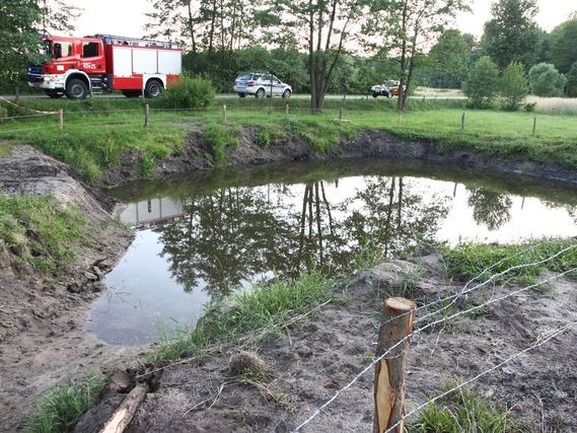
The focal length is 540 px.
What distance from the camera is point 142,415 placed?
4.46m

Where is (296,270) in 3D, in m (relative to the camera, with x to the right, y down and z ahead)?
(0.15, 1.00, 10.12)

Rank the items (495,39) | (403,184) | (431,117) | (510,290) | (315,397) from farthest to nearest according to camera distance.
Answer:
(495,39)
(431,117)
(403,184)
(510,290)
(315,397)

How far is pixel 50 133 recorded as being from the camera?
1645 centimetres

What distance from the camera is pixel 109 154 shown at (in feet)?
54.6

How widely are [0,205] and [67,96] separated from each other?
49.7 feet

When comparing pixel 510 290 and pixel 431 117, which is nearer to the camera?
pixel 510 290

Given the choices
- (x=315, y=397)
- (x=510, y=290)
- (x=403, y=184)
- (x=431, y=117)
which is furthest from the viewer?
(x=431, y=117)

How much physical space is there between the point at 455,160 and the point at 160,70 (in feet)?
47.9

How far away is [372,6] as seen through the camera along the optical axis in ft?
83.6

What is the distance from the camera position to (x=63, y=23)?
21.1 meters

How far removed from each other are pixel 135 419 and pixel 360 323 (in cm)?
258

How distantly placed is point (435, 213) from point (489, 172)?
755cm

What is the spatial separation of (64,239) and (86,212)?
2.00 meters

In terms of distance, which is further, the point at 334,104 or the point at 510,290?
the point at 334,104

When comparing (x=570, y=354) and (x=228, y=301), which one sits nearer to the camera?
(x=570, y=354)

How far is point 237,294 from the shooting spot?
7237 mm

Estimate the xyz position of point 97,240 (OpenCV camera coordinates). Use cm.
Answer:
(-373, 48, 1073)

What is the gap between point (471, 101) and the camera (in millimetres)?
43231

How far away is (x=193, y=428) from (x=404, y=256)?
542 cm

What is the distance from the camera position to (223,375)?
195 inches

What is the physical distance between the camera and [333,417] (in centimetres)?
427

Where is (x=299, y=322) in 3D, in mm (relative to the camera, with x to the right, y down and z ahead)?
(123, 1167, 5956)
